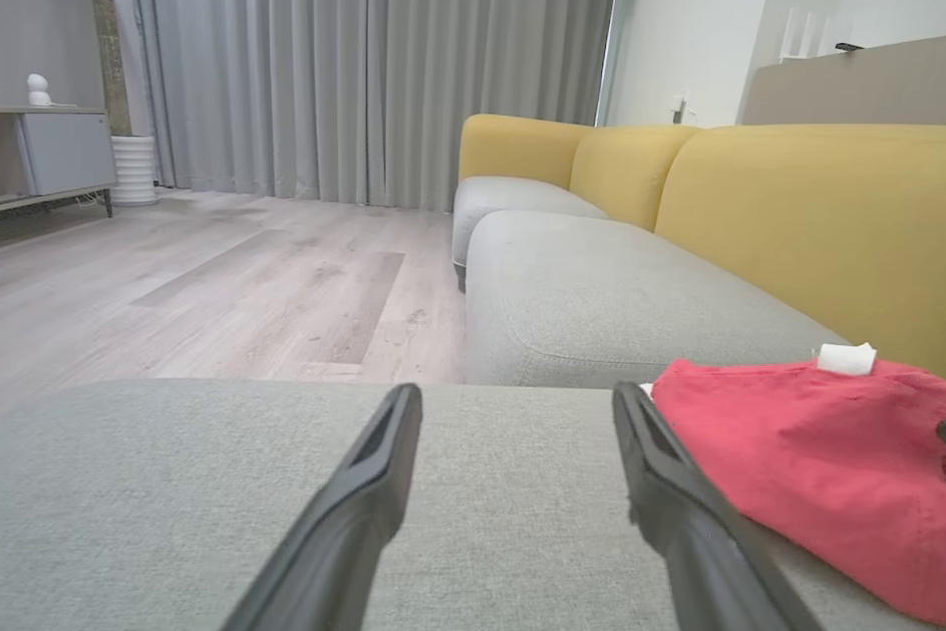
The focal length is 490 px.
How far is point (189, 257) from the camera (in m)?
1.834
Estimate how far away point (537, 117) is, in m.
3.276
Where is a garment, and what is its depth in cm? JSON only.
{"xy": [812, 441], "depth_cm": 24.8}
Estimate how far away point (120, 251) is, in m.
1.817
